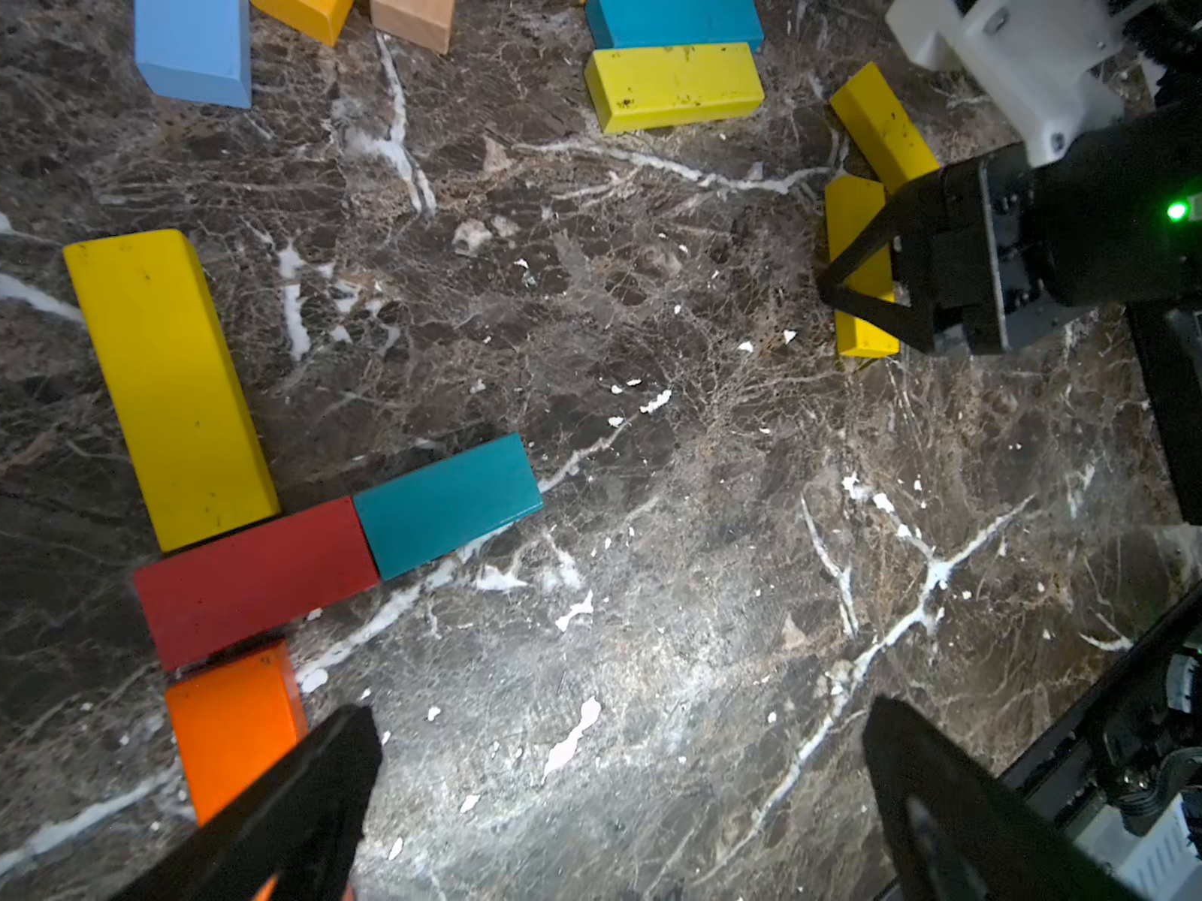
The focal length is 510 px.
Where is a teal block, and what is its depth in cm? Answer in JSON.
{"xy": [448, 502], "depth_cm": 17.9}
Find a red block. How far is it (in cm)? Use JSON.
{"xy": [257, 580], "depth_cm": 15.6}
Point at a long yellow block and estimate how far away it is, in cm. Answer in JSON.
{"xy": [170, 384], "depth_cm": 15.4}
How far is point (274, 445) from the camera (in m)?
0.17
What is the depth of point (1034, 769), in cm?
29.6
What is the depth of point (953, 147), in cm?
33.2
